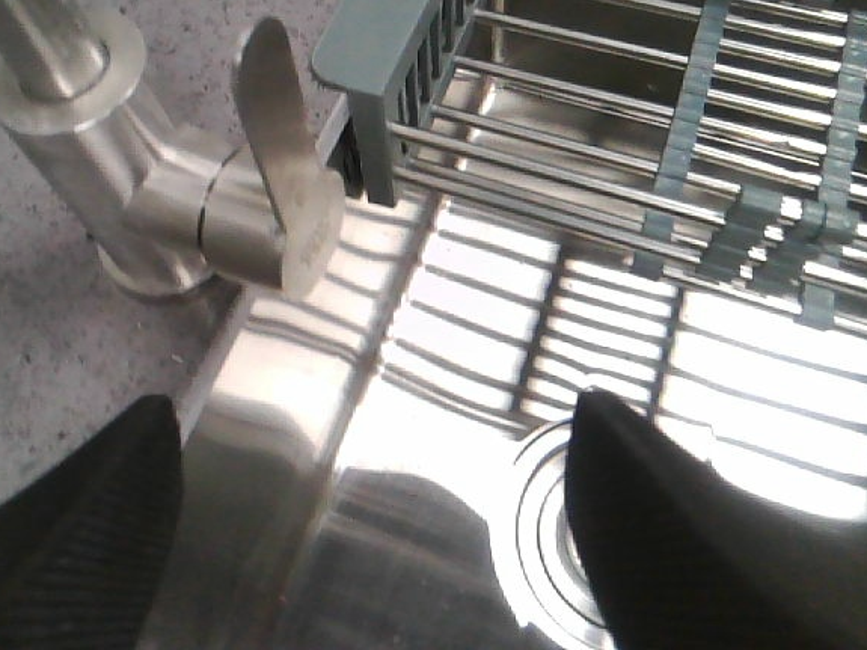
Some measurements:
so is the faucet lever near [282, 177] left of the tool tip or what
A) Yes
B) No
A)
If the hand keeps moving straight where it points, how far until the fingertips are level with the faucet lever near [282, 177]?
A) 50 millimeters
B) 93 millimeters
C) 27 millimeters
B)
